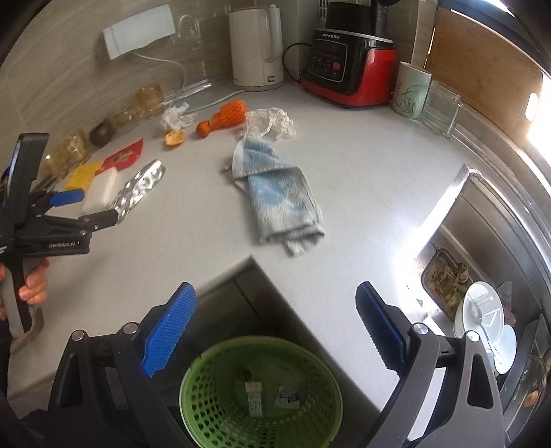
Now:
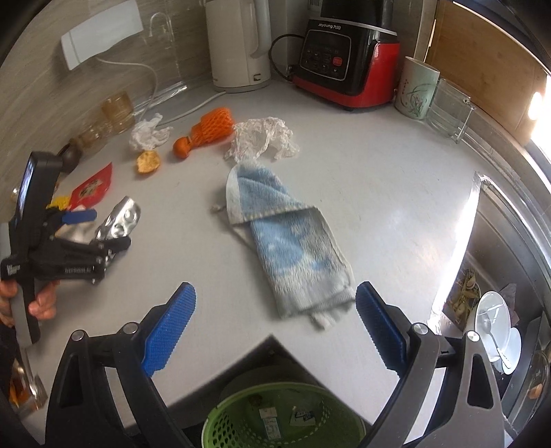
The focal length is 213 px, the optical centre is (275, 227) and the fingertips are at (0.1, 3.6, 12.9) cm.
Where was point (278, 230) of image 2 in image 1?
[268, 183]
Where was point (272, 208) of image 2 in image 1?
[265, 167]
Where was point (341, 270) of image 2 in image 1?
[312, 210]
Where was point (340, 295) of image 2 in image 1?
[309, 227]
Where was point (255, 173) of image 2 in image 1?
[257, 145]
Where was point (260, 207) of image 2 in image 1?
[257, 166]
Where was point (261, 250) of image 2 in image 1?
[253, 193]
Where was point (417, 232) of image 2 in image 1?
[390, 198]
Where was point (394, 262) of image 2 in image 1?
[363, 216]
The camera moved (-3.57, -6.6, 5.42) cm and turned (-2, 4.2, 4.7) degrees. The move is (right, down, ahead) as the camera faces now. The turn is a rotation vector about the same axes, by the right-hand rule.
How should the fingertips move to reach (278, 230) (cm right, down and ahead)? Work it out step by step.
In image 1: (268, 183)
Lens distortion: small
Without the rotation = (268, 183) rotated by (2, -4.2, -4.7) degrees = (248, 176)
Parallax in y = 176 - 230 = -54 px
Pixels from centre = 176 - 227 = -51 px
Depth = (focal length * move down - pixels from centre * move ahead) / parallax = (213 * (-6.6) - (-51) * 5.42) / (-54) = (-1405.8 - (-276.42)) / (-54) = -1129.38 / (-54) = 20.9 cm
Right of the camera = (x - centre x) * depth / focal length = (278 - 275) * 20.9 / 213 = 0.3 cm
Down from the camera = (y - centre y) * depth / focal length = (230 - 227) * 20.9 / 213 = 0.3 cm
From the fingertips = (right, down, depth) - fingertips = (0.3, 0.3, 20.9) - (0.1, 3.6, 12.9) = (0.2, -3.3, 8.0) cm
Between the fingers? no
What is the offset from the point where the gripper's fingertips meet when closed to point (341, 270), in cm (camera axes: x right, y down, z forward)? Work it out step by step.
In image 1: (312, 210)
Lens distortion: small
Without the rotation = (312, 210) rotated by (2, -4.2, -4.7) degrees = (294, 200)
Parallax in y = 200 - 270 = -70 px
Pixels from centre = 200 - 227 = -27 px
Depth = (focal length * move down - pixels from centre * move ahead) / parallax = (213 * (-6.6) - (-27) * 5.42) / (-70) = (-1405.8 - (-146.34)) / (-70) = -1259.46 / (-70) = 18.0 cm
Right of the camera ~ 5.9 cm
Down from the camera ~ 3.9 cm
From the fingertips = (right, down, depth) - fingertips = (5.9, 3.9, 18.0) - (0.1, 3.6, 12.9) = (5.8, 0.3, 5.1) cm
Between the fingers? no
